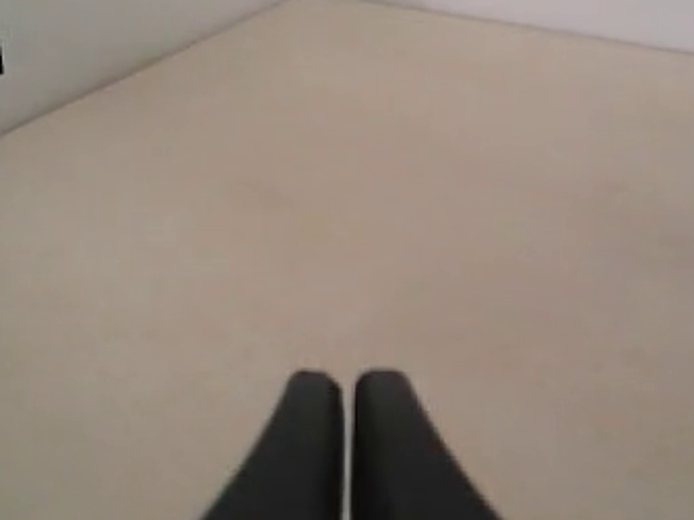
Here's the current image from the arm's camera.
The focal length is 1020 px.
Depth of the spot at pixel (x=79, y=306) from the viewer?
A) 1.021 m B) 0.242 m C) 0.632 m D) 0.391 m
C)
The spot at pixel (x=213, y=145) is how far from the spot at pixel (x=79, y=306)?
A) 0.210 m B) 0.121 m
A)
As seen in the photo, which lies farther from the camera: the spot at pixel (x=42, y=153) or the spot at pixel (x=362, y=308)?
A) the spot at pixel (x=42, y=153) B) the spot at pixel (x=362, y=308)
A)
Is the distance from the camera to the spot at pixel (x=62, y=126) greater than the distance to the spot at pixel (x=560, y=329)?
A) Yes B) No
A)
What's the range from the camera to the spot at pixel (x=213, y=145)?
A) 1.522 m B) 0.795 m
B)
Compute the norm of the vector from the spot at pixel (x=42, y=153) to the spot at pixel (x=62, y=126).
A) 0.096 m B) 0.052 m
B)
